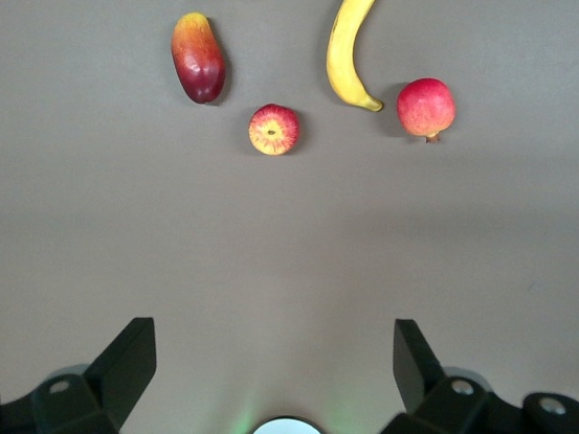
In a top-to-bottom list of what's in the photo, would the banana be placed after the apple? no
Left or right: which direction should I push the red pomegranate to close its gap with the photo's centre line? left
Which half of the picture would contain the red pomegranate, left or right, after a flip that keeps the top and bottom edges where they are? left
Sliding the red-and-yellow mango toward the banana? Push it left or right, as the camera sees it? right
